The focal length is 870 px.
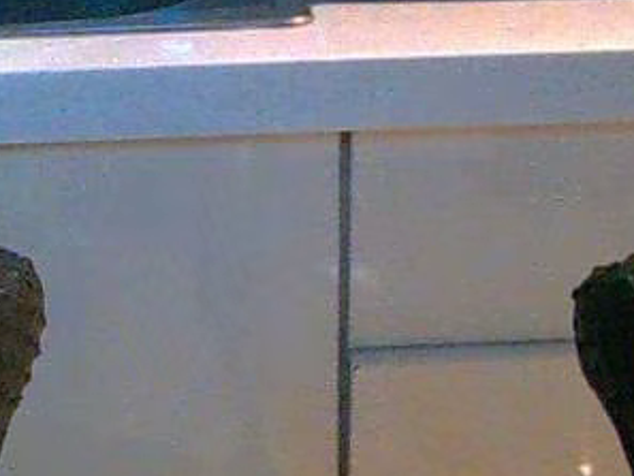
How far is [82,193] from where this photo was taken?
41.4 centimetres

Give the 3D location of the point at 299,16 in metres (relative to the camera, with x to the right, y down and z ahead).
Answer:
(-0.010, -0.120, 0.456)

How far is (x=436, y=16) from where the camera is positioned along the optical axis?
1.532 feet

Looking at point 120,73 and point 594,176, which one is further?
point 594,176

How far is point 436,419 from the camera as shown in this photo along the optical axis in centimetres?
50.4

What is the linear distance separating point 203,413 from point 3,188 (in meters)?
0.172

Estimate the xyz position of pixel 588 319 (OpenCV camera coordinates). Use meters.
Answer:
(0.032, 0.010, 0.105)

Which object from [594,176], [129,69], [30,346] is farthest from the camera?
[594,176]

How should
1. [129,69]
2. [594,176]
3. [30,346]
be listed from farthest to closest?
1. [594,176]
2. [129,69]
3. [30,346]

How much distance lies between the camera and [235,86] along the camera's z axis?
1.287 feet

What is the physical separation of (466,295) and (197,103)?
182 millimetres

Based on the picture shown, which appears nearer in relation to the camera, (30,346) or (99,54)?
(30,346)

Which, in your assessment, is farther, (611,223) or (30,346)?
(611,223)

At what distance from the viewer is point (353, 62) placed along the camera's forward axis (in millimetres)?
393

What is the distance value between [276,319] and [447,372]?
10.2cm

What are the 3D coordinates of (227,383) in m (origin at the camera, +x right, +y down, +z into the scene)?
(-0.051, 0.081, 0.480)

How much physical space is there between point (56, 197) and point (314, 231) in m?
0.132

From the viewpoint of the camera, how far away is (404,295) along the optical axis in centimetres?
46.8

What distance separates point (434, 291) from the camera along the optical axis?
46.9 centimetres

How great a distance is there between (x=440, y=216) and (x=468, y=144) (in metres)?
0.043

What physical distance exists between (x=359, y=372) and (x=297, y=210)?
0.349 feet

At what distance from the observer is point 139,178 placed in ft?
1.355

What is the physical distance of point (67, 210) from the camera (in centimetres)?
41.8
